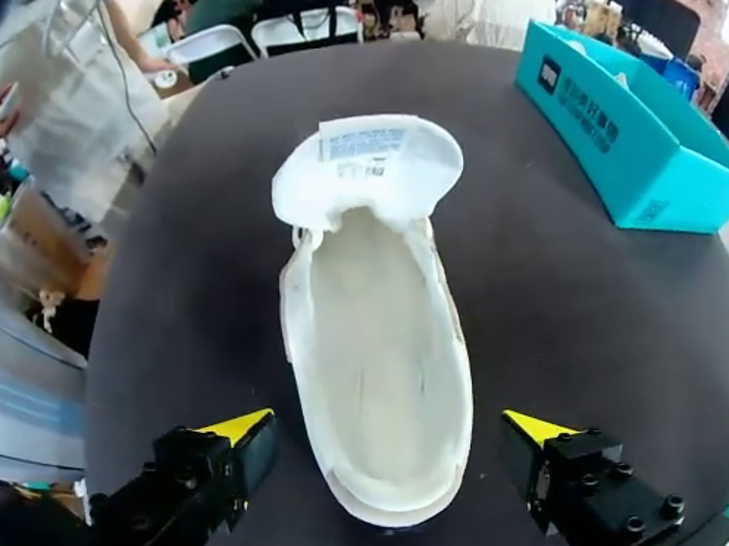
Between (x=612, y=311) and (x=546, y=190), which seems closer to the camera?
(x=612, y=311)

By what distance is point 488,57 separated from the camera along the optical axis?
522 millimetres

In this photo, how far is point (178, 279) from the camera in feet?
0.94

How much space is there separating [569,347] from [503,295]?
0.08m

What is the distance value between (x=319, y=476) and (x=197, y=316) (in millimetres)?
182

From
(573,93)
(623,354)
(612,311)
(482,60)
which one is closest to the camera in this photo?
(623,354)

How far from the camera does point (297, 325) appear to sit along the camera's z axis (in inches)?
5.54

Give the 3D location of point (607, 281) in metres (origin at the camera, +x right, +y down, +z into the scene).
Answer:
(0.246, 0.002, 0.245)

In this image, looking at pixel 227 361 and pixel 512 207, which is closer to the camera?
pixel 227 361

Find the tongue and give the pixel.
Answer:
(369, 163)

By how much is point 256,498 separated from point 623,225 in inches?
18.39

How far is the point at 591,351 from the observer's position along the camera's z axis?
21.4cm

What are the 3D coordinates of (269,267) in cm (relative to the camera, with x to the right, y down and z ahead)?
(-8.9, -0.6, 28.2)

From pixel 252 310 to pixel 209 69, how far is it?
1.58 meters

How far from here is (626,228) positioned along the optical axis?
274 mm

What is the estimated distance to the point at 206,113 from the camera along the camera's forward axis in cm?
47.3

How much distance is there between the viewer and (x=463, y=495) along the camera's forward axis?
173 millimetres

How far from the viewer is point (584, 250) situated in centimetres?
26.5
